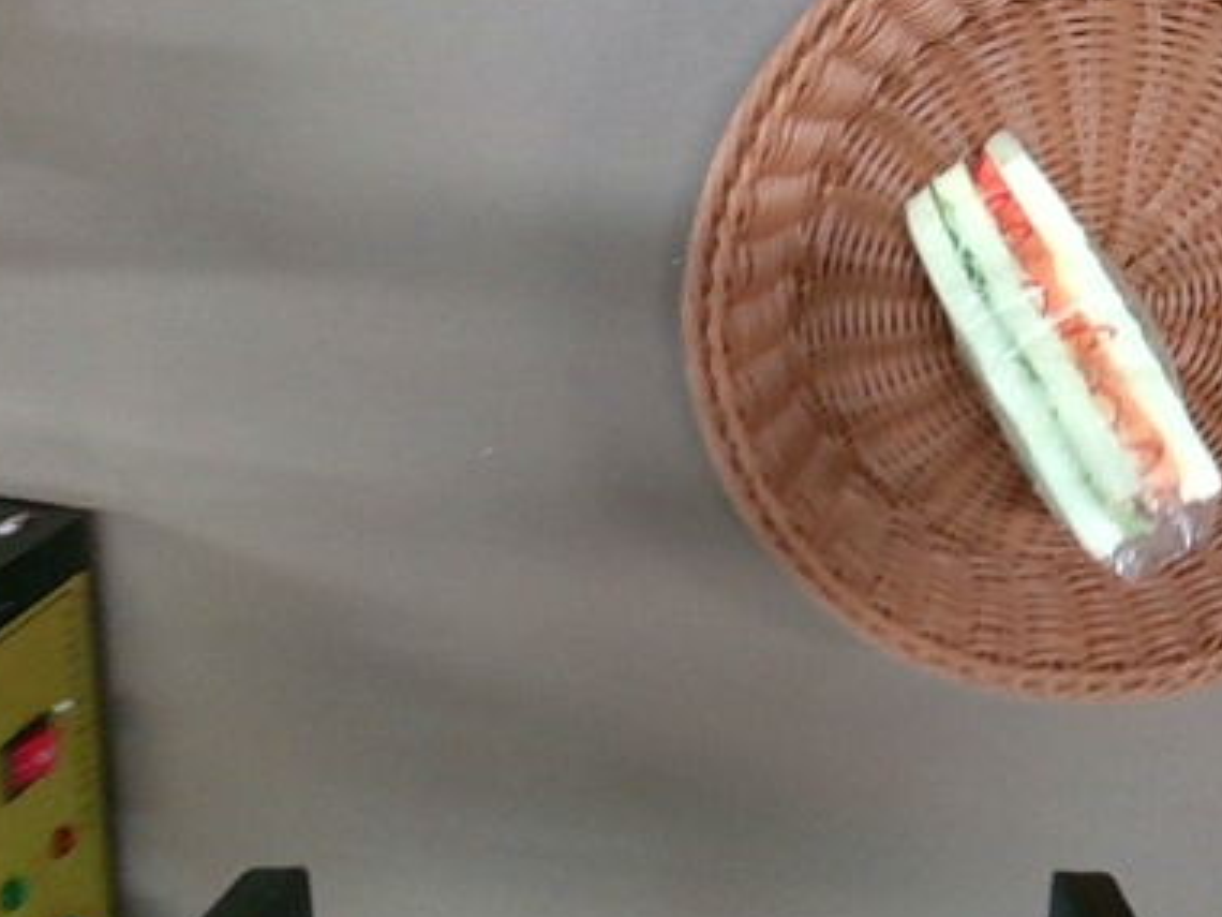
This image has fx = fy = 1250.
### If the hand sits mid-frame, which side of it, left or right, has less room to spare because of the sandwich? Return JSON.
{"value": "right"}

### If an object at the centre and the sandwich were listed from left to right, would the sandwich be listed after or before the centre object? Return JSON.
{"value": "after"}

